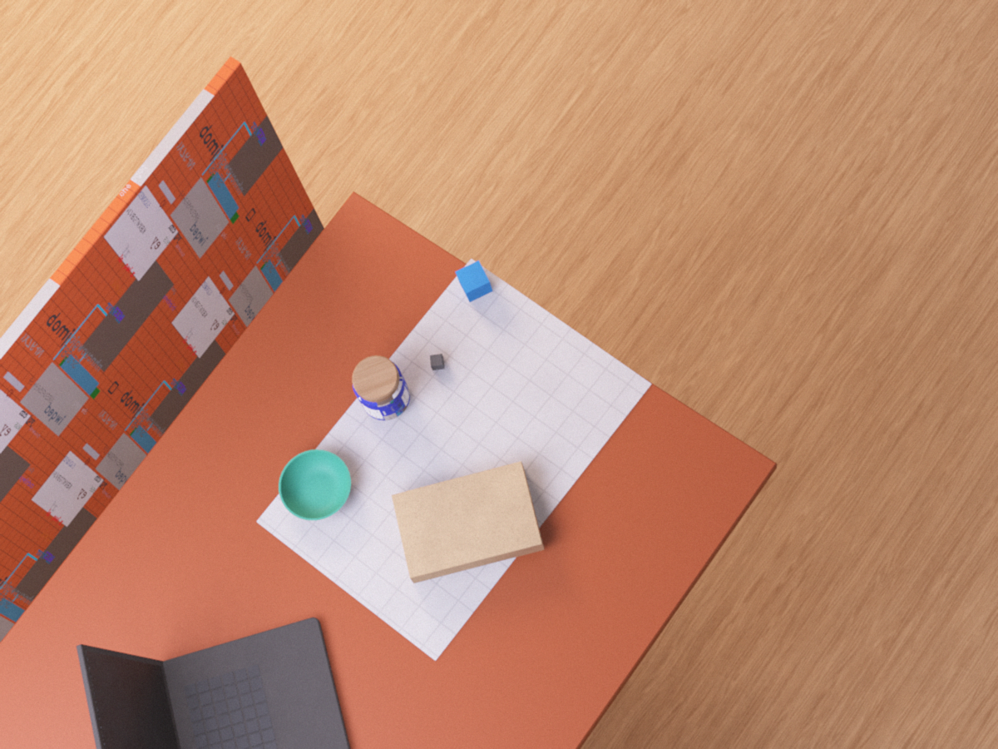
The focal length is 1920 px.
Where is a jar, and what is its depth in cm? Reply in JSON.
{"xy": [380, 388], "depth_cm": 276.1}
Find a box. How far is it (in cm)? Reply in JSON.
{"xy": [466, 522], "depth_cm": 274.6}
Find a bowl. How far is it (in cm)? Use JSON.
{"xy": [314, 484], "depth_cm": 282.5}
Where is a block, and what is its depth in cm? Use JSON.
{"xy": [474, 281], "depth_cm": 286.2}
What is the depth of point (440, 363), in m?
2.848
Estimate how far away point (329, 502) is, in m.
2.813
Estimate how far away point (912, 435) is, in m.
3.532
